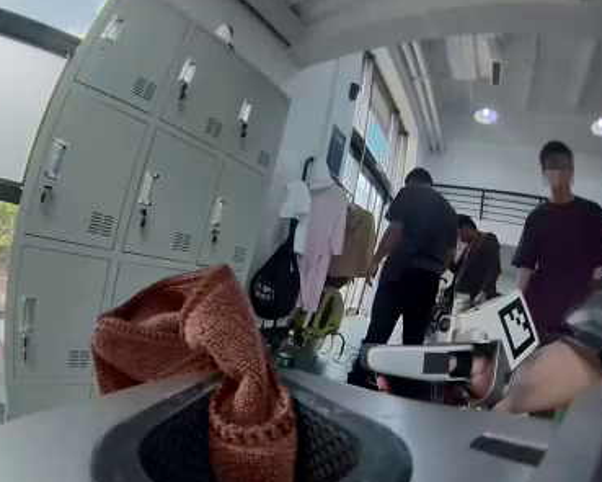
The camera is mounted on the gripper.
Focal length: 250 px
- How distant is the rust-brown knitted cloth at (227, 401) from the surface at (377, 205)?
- 5.69m.
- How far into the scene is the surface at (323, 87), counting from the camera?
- 2.34m.
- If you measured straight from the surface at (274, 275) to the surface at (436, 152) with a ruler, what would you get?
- 6.85m.
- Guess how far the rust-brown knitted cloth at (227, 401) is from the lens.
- 0.07m.
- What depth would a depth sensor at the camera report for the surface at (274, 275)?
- 1.55m.
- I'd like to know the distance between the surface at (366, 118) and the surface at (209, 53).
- 4.05m.
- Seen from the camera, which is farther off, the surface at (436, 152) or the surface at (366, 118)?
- The surface at (436, 152).
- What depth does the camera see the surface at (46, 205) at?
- 0.41m.
